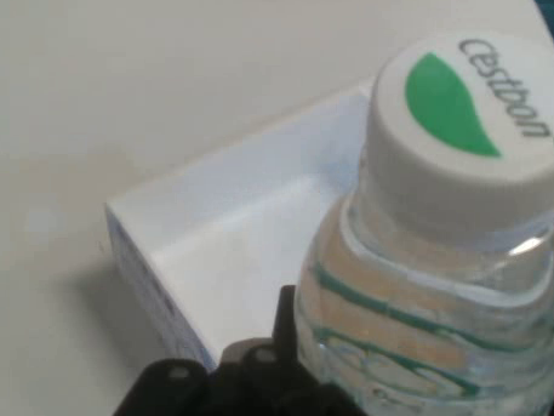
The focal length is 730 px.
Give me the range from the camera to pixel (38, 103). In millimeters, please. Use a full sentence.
The depth of pixel (38, 103) is 591 mm.
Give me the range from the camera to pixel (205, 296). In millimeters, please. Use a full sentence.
The depth of pixel (205, 296) is 496 mm.
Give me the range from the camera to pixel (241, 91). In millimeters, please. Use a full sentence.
The depth of pixel (241, 91) is 619 mm.
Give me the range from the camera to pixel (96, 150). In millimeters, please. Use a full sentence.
The depth of pixel (96, 150) is 566 mm.
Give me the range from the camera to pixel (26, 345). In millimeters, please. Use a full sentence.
The depth of pixel (26, 345) is 466 mm.
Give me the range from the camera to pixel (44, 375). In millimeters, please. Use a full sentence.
The depth of pixel (44, 375) is 455 mm.
